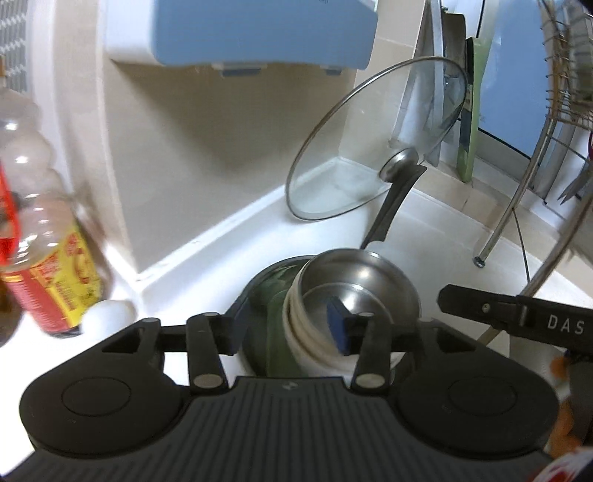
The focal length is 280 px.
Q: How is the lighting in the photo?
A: Bright, with soft shadows.
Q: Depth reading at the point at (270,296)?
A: 305mm.
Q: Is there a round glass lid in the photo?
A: Yes, a round glass lid with a metal rim is leaning at the back of the counter.
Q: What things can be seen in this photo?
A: There is a black gripper, a stack of bowls with a metal pan on top, a glass lid, a clear plastic bottle with a red and yellow label, a white egg-shaped object, a metal rack and a blue and white object on the wall.
